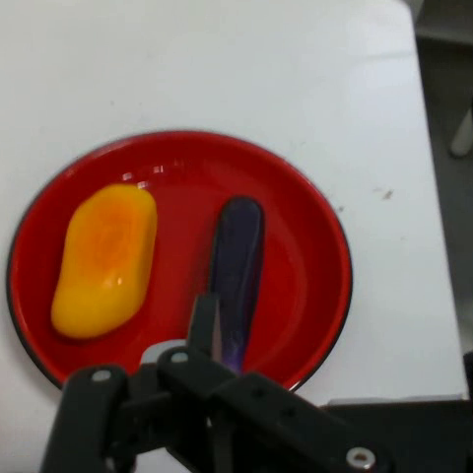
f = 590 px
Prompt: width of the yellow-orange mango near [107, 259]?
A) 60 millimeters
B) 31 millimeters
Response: A) 60 millimeters

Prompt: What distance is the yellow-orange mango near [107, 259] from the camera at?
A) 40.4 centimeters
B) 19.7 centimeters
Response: A) 40.4 centimeters

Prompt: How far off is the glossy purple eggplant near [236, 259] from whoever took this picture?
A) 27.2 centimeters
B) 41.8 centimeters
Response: B) 41.8 centimeters

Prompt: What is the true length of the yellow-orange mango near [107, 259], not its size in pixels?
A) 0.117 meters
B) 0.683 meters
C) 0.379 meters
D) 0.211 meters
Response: A) 0.117 meters

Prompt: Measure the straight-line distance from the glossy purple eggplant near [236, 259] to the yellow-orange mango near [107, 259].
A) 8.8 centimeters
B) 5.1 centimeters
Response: A) 8.8 centimeters

